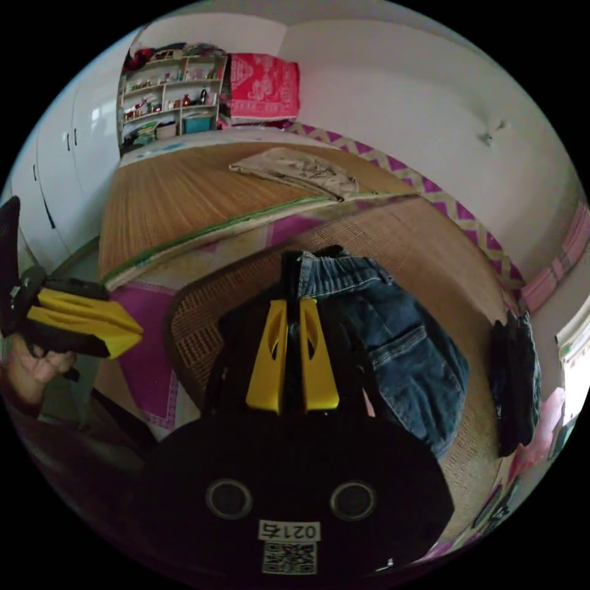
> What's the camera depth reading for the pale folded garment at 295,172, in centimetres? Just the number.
54.2
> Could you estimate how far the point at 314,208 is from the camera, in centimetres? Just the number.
48.3
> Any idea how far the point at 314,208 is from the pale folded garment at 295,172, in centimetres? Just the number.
20.6
